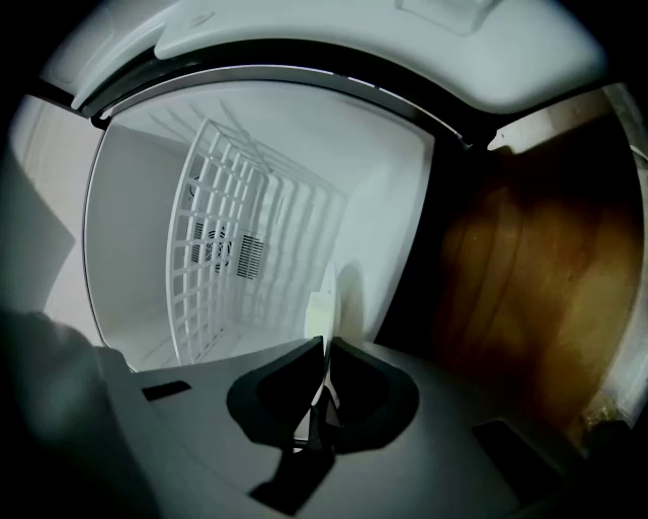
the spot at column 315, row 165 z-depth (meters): 0.194
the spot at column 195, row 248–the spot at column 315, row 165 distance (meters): 0.315
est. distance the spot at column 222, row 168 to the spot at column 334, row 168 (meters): 0.159
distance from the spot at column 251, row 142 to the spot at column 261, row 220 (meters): 0.155
